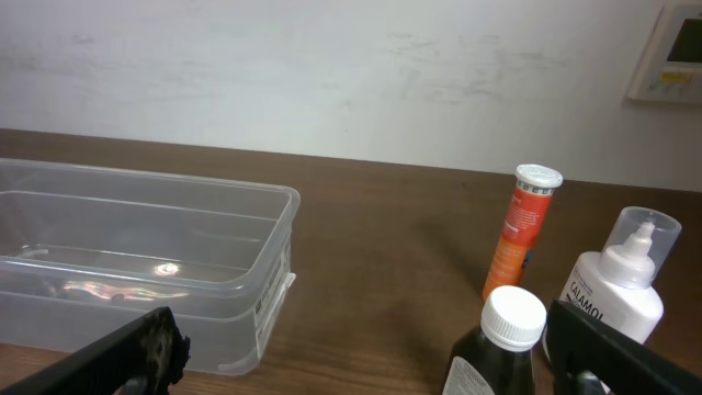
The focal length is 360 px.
1. how much to nudge the hand left or right for the container seen at (127, 241)
[inches] Use signs: + is right.
-8.9
2. Suppose you drive the end effector forward by 20 in. Would you still come up short of the container seen at (127, 241)? Yes or no?
no
